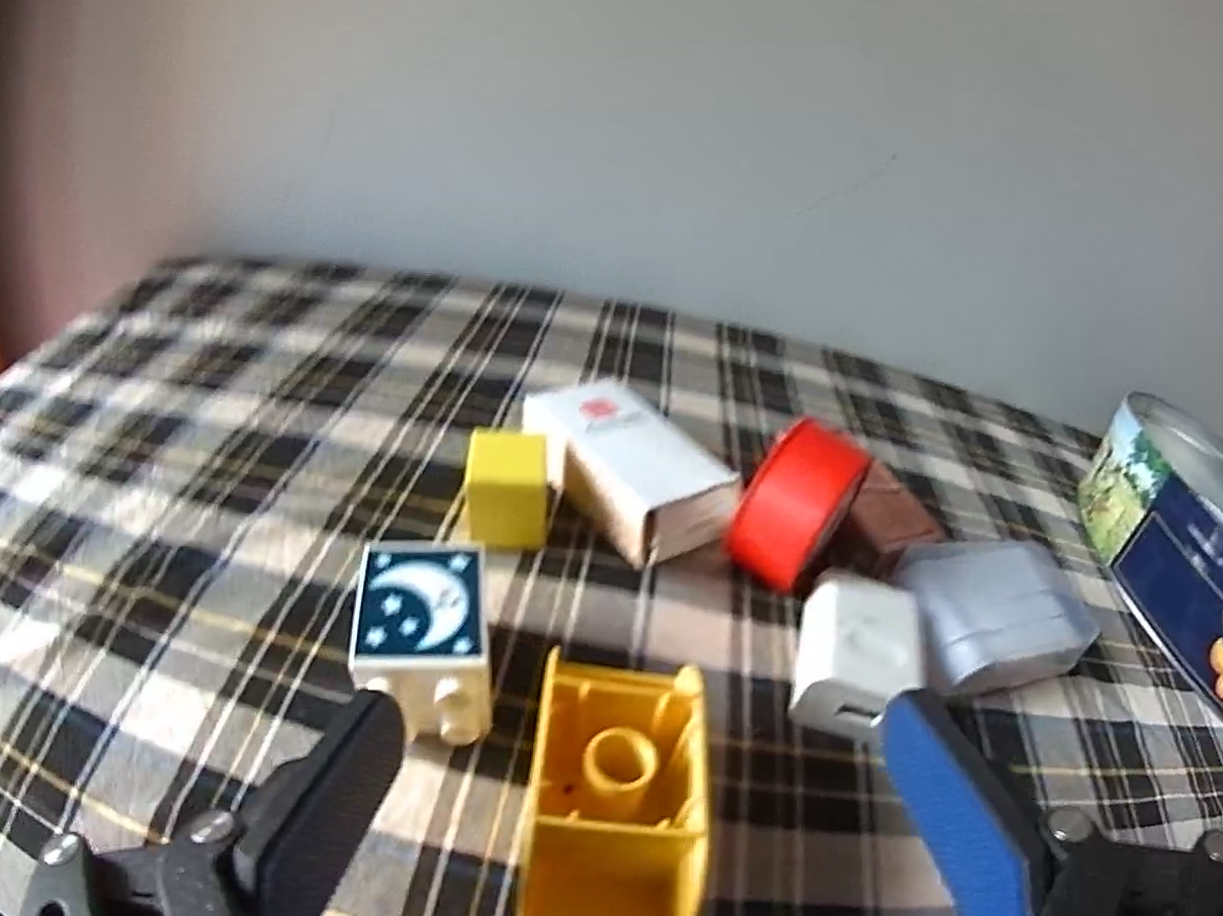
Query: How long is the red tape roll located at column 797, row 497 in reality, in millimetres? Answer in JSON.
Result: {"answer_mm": 51}
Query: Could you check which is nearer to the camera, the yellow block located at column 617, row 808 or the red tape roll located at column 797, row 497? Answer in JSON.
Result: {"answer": "yellow block"}
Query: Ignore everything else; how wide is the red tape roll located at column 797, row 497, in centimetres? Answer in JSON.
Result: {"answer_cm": 2.9}
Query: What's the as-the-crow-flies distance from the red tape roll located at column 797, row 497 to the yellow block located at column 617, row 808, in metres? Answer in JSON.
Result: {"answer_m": 0.105}
